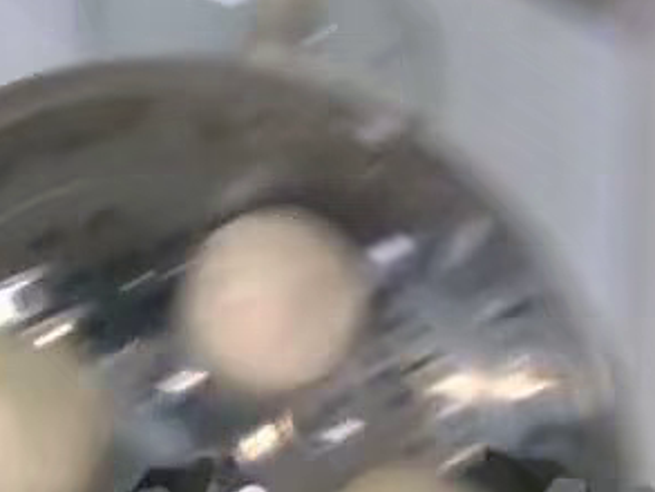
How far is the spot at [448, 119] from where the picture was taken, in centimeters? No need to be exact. 63 centimeters.
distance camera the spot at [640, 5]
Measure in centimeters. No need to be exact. 77 centimeters.
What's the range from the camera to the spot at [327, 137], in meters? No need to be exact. 0.33 meters.
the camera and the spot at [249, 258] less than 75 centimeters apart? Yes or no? Yes.
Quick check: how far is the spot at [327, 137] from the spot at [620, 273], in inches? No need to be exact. 15 inches.
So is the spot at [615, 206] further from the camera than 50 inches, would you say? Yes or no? No.
